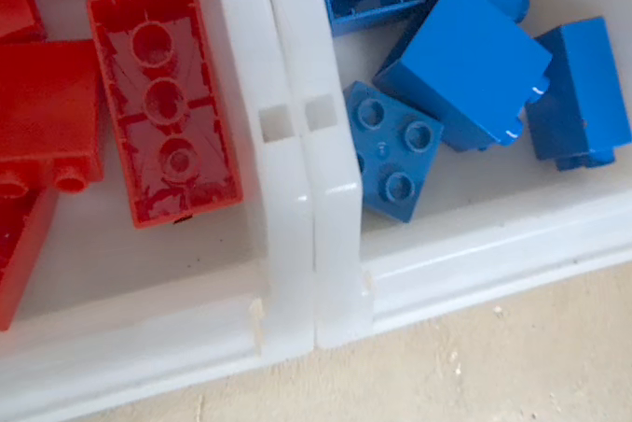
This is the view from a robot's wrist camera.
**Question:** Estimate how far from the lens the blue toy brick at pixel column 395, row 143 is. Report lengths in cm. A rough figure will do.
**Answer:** 19 centimetres

